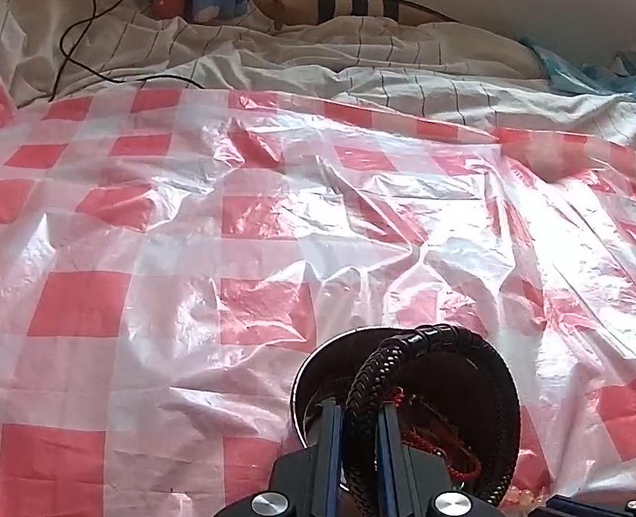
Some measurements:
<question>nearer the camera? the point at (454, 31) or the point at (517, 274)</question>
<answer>point at (517, 274)</answer>
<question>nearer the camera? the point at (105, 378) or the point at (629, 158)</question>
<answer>point at (105, 378)</answer>
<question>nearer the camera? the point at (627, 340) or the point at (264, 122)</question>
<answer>point at (627, 340)</answer>
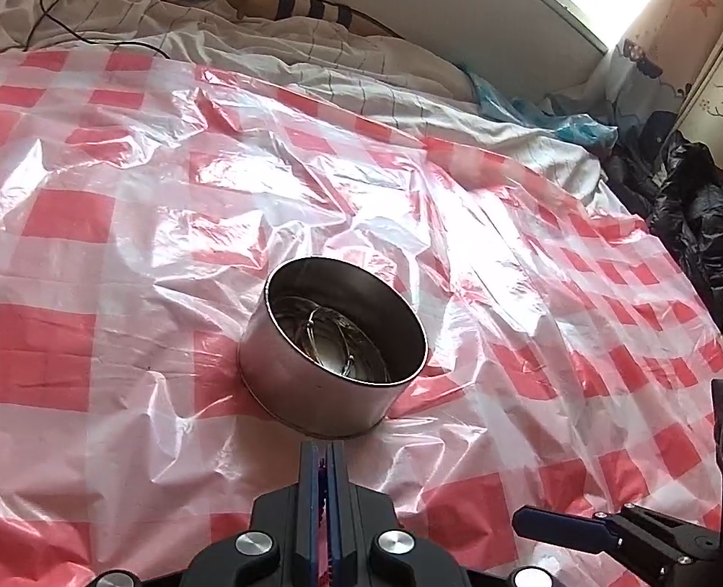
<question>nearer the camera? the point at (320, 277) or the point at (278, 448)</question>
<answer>point at (278, 448)</answer>
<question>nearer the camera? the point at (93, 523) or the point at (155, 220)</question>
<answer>point at (93, 523)</answer>
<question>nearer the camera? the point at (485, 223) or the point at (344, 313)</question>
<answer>point at (344, 313)</answer>
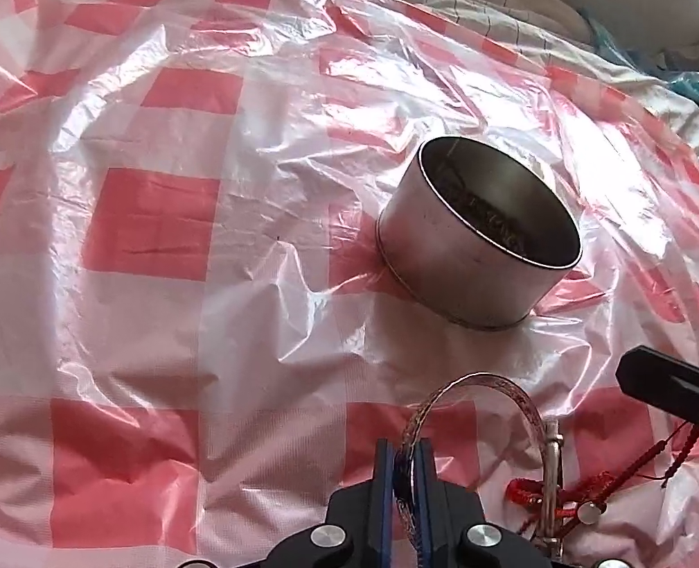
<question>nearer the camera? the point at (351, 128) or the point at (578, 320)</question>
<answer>point at (578, 320)</answer>
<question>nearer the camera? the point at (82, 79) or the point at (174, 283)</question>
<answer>point at (174, 283)</answer>
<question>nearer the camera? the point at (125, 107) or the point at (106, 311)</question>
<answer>point at (106, 311)</answer>
